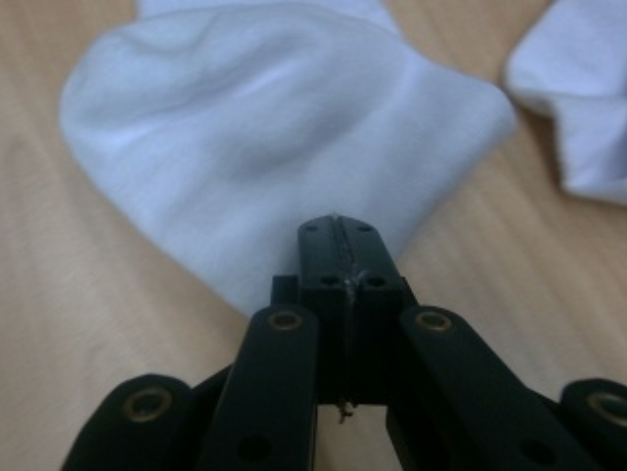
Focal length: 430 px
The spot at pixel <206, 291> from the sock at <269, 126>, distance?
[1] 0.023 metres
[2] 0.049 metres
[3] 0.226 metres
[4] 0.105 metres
[2] 0.049 metres

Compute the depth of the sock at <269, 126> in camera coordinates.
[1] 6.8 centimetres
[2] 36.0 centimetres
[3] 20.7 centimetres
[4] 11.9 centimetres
[4] 11.9 centimetres

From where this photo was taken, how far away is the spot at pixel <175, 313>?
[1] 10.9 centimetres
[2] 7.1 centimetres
[1] 10.9 centimetres

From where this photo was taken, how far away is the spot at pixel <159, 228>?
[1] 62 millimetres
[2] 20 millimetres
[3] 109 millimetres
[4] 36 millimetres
[3] 109 millimetres

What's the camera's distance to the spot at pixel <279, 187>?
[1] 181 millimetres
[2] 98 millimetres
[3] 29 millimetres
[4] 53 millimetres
[2] 98 millimetres

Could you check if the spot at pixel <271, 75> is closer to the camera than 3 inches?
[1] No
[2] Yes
[1] No

